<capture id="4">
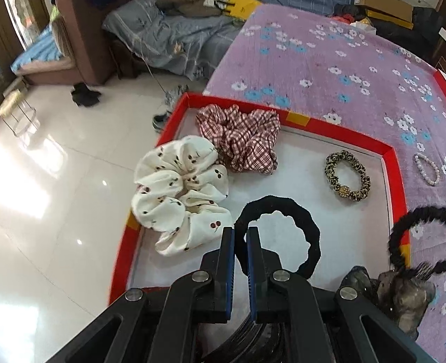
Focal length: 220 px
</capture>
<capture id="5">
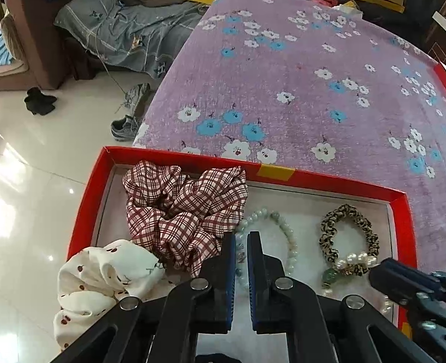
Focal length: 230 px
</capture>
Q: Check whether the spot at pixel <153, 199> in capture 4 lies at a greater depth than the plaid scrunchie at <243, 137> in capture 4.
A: no
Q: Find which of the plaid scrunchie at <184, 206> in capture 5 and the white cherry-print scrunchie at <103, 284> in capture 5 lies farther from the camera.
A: The plaid scrunchie.
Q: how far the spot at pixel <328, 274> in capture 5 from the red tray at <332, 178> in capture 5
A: I'd say 0.074 m.
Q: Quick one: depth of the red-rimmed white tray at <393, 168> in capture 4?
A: 0.200 m, roughly.
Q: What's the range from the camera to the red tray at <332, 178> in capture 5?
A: The camera is 0.162 m from the red tray at <332, 178> in capture 5.
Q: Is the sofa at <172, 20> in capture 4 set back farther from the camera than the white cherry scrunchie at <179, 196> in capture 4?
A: yes
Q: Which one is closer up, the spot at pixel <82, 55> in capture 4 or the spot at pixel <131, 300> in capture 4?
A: the spot at pixel <131, 300> in capture 4
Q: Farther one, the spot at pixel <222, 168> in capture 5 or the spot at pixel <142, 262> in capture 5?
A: It would be the spot at pixel <222, 168> in capture 5.
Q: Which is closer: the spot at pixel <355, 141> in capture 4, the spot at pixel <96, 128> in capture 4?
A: The spot at pixel <355, 141> in capture 4, by the look of it.
